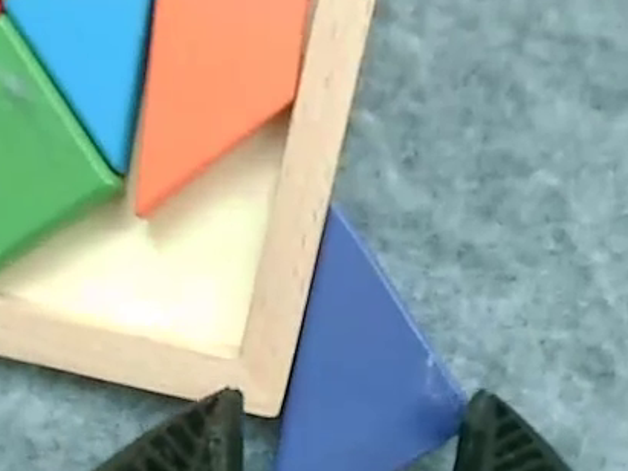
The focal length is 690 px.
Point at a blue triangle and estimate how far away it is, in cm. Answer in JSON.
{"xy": [81, 11], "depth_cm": 11.8}
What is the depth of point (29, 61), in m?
0.12
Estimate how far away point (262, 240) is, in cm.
12.8
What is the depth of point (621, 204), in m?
0.13
